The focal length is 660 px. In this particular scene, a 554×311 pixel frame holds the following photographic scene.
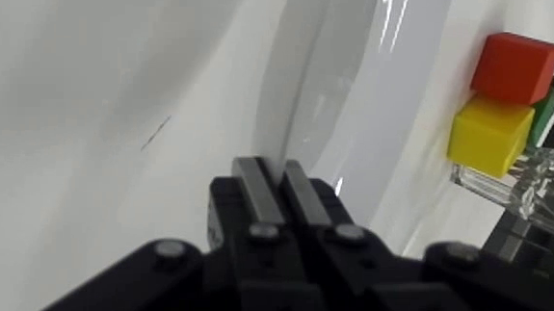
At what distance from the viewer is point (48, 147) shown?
23.0 centimetres

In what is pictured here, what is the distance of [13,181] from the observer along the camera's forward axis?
0.731 ft

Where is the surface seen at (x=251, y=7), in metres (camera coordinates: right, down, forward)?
(-0.012, -0.067, 0.301)

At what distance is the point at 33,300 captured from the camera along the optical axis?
0.256 m

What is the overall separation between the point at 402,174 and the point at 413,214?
87 mm

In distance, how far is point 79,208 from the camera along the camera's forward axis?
25.8 cm

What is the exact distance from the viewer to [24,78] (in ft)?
0.687

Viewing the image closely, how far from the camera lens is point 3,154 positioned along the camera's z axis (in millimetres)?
214

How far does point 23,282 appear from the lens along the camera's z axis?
24.7 centimetres

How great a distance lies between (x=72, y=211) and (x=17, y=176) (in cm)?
3.7

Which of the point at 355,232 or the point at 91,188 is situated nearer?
the point at 355,232

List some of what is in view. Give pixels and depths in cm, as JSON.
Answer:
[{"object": "red cube", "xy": [516, 67], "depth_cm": 61.0}]

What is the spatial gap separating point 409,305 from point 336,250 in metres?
0.026

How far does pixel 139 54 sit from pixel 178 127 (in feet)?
0.162

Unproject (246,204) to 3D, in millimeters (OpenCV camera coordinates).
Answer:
(-7, 11, 150)

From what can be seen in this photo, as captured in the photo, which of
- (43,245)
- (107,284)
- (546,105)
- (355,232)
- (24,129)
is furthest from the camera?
(546,105)

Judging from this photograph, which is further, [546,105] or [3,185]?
[546,105]

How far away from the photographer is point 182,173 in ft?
1.008
